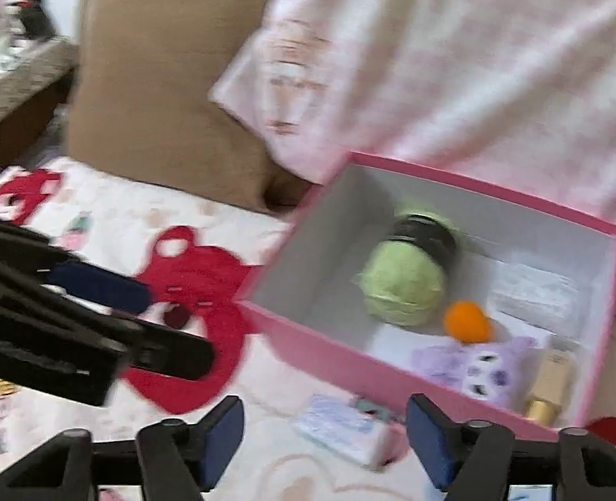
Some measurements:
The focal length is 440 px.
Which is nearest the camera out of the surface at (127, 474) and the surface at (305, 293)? Should be the surface at (127, 474).
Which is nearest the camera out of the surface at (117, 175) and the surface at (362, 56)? Should be the surface at (362, 56).
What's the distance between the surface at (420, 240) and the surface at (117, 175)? approx 564 millimetres
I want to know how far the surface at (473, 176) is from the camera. Depth: 415 millimetres.
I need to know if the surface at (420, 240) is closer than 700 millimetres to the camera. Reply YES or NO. YES
